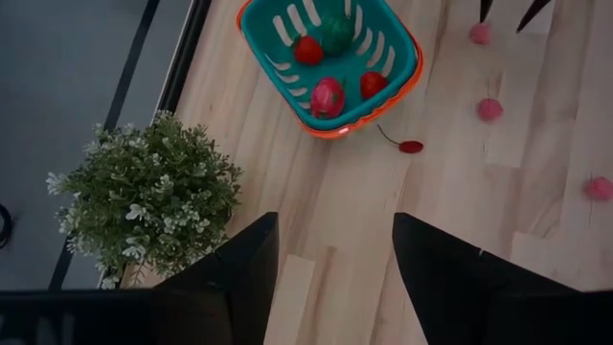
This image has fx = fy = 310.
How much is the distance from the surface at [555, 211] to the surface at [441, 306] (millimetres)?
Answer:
Looks like 406 millimetres.
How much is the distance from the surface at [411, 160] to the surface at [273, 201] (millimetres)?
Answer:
Looks like 203 millimetres.
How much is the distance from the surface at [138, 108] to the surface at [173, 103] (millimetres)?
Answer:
Looks like 1192 millimetres.
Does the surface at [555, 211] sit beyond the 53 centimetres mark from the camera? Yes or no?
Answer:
No.
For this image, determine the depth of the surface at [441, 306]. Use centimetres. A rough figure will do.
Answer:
I'd estimate 8 centimetres.
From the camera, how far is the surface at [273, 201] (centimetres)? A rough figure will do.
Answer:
Close to 45 centimetres.
